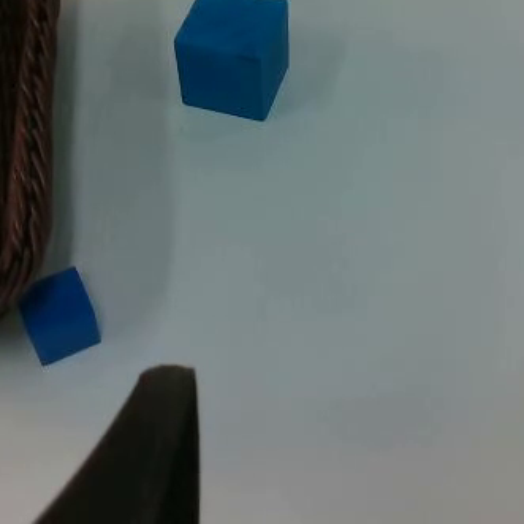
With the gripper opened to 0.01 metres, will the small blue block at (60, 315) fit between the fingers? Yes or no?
no
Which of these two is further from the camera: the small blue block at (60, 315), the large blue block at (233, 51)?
The large blue block is the more distant one.
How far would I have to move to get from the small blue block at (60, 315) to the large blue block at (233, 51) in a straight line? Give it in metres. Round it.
~0.16 metres
